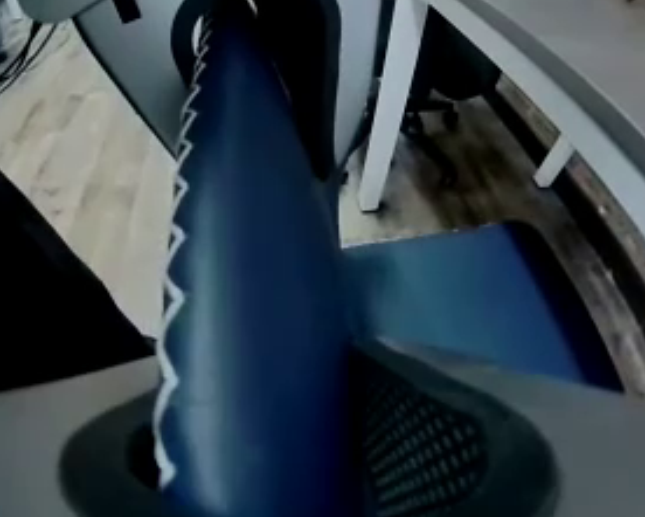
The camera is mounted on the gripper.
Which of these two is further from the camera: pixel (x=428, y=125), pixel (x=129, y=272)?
Pixel (x=428, y=125).

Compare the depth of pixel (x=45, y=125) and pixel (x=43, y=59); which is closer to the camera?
Pixel (x=45, y=125).

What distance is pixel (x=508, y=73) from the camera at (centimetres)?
33.5 cm.

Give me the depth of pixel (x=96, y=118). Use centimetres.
119.5 cm.

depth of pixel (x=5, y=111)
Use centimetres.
116.2 cm.

